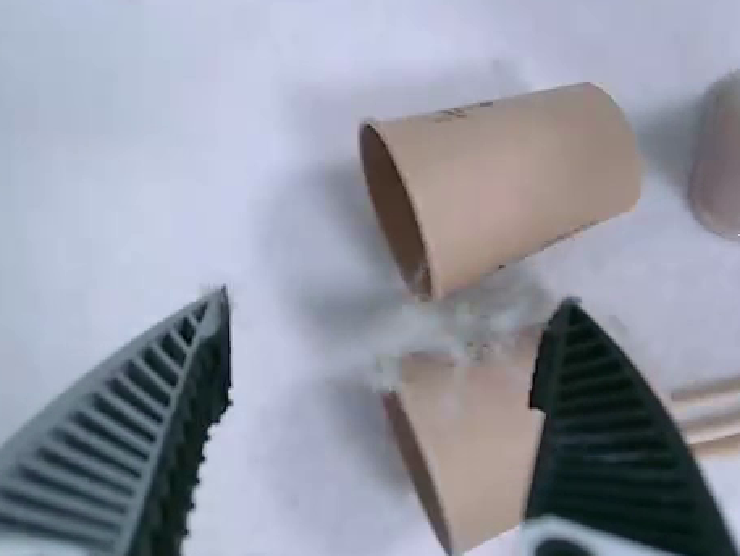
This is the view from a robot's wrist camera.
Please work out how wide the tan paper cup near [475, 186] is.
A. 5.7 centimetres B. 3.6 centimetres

A.

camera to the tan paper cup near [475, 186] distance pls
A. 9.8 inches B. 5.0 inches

A.

